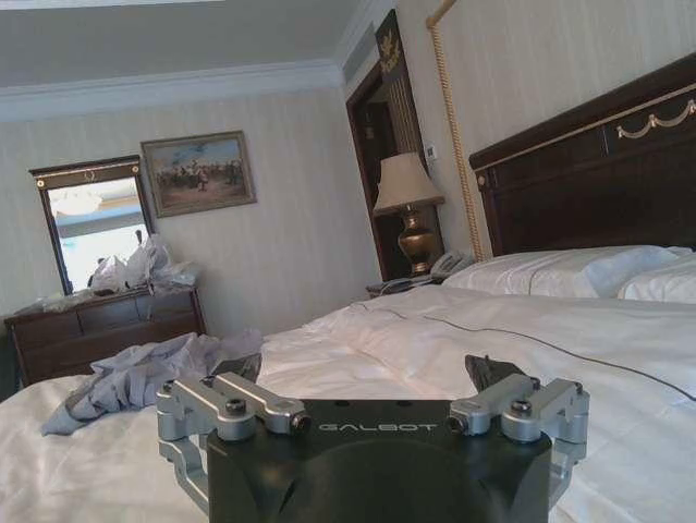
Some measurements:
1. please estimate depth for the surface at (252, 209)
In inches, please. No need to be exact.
It's roughly 141 in from the lens.
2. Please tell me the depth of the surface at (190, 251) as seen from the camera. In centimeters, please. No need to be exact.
343 cm or so.
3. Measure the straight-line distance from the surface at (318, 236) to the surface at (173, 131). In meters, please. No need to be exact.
It comes to 1.46 m.
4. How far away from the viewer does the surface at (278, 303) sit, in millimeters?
3628 mm from the camera.
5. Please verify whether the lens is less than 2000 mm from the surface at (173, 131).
No
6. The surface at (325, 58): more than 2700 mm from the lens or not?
Yes
